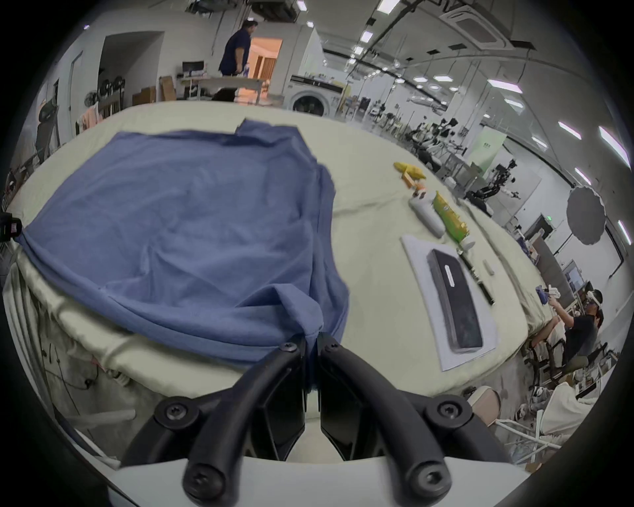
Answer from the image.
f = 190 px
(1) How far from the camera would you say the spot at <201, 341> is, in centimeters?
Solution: Maybe 9.8 cm.
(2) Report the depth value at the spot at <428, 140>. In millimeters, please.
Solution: 4029 mm.
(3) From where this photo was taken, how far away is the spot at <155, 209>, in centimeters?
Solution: It's 19.1 cm away.
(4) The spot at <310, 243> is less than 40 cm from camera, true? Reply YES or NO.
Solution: YES
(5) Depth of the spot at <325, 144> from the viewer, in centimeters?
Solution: Its depth is about 50.5 cm.
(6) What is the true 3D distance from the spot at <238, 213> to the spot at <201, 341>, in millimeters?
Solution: 174 mm
